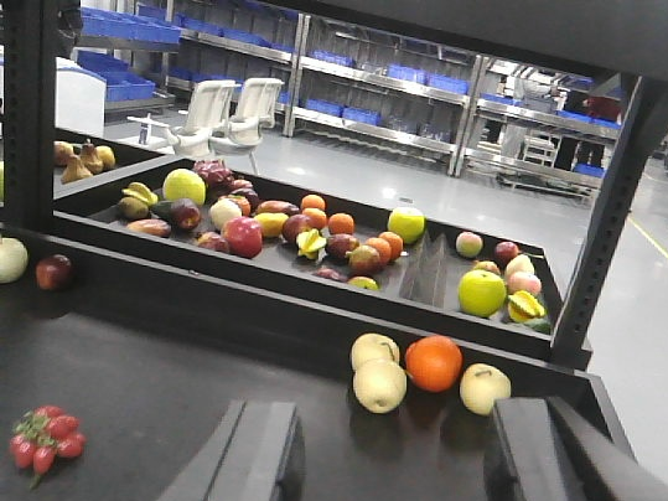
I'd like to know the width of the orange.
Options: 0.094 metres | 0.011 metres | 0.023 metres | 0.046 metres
0.094 metres
